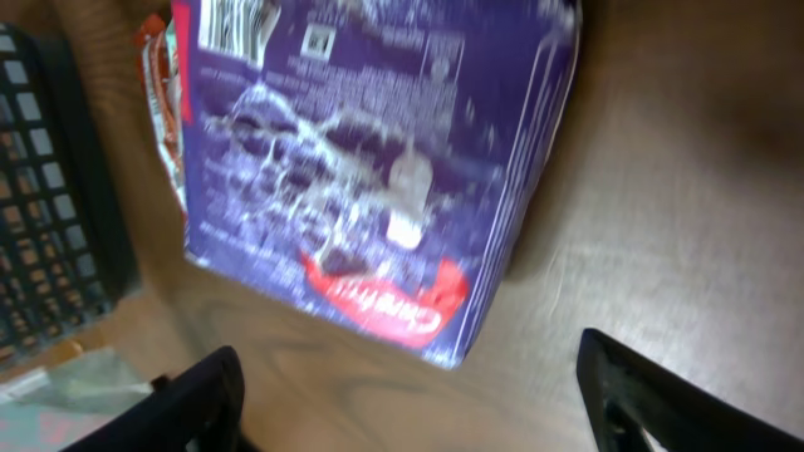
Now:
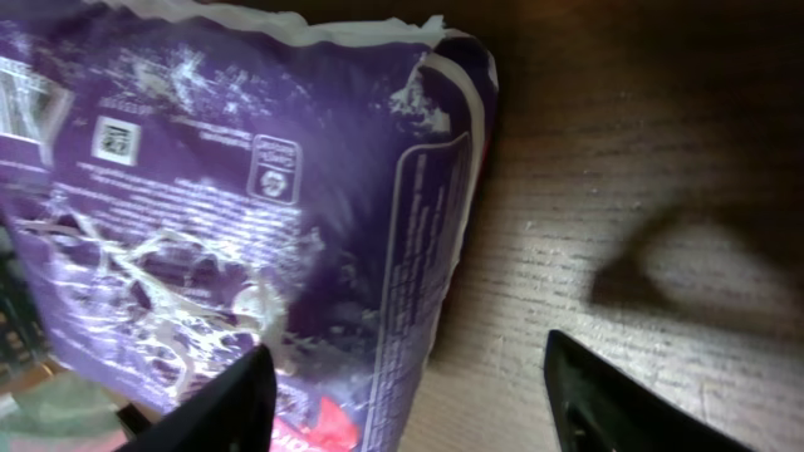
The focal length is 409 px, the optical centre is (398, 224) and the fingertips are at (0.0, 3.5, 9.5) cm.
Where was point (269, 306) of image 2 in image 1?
[418, 170]
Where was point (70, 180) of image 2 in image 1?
[279, 72]
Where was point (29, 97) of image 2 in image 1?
[252, 13]
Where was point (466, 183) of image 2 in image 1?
[571, 81]
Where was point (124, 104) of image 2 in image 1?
[327, 16]
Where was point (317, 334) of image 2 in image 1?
[455, 191]
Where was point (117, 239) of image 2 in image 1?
[311, 115]
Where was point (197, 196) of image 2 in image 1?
[378, 80]
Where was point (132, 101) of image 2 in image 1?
[333, 13]
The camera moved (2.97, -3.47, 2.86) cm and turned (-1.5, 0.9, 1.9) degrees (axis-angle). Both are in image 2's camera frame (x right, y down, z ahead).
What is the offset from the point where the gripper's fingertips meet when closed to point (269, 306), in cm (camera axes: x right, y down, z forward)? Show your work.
Same point in image 1: (418, 170)
Lens distortion: small
With the camera's turn undone = (418, 170) rotated by (1.5, -0.9, -1.9) degrees = (410, 159)
Shift in y = 159 - 306 = -147 px
Pixels from centre = 159 - 224 = -65 px
Depth = (focal length * move down - pixels from centre * move ahead) / shift = (409 * (-3.47) - (-65) * 2.86) / (-147) = (-1419.23 - (-185.9)) / (-147) = -1233.33 / (-147) = 8.4 cm
Right of the camera = (x - centre x) * depth / focal length = (269 - 398) * 8.4 / 409 = -2.6 cm
Down from the camera = (y - centre y) * depth / focal length = (306 - 224) * 8.4 / 409 = 1.7 cm
From the fingertips = (right, down, depth) - fingertips = (-2.6, 1.7, 8.4) - (0.0, 3.5, 9.5) = (-2.6, -1.8, -1.1) cm
If I closed now, would that point be between the fingertips? no
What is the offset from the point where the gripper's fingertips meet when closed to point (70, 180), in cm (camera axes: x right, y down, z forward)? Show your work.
Same point in image 1: (279, 72)
Lens distortion: small
With the camera's turn undone = (279, 72) rotated by (1.5, -0.9, -1.9) degrees = (266, 63)
Shift in x = 266 - 70 = 196 px
Pixels from centre = 266 - 398 = -132 px
Depth = (focal length * move right - pixels from centre * move ahead) / shift = (409 * 2.97 - (-132) * 2.86) / 196 = (1214.73 - (-377.52)) / 196 = 1592.25 / 196 = 8.1 cm
Right of the camera = (x - centre x) * depth / focal length = (70 - 398) * 8.1 / 409 = -6.5 cm
Down from the camera = (y - centre y) * depth / focal length = (180 - 224) * 8.1 / 409 = -0.9 cm
From the fingertips = (right, down, depth) - fingertips = (-6.5, -0.9, 8.1) - (0.0, 3.5, 9.5) = (-6.5, -4.4, -1.4) cm
If I closed now, would that point be between the fingertips? no
